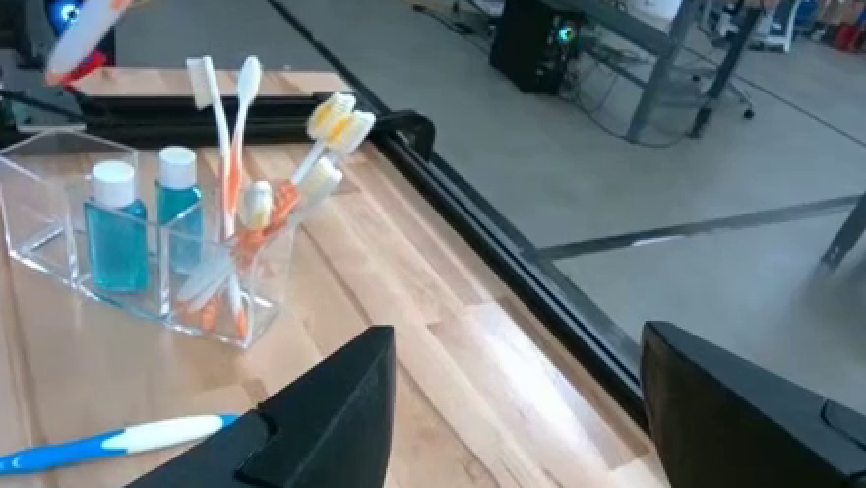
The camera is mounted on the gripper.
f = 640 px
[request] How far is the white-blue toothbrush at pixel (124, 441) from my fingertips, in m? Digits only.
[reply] 0.310
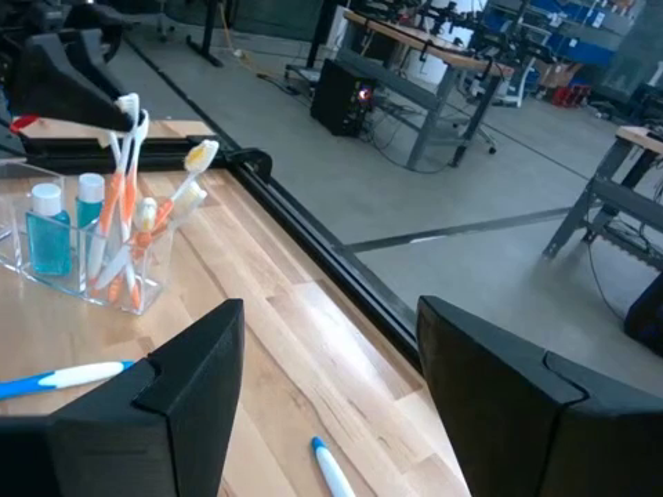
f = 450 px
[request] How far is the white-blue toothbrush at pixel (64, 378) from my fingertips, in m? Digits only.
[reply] 0.308
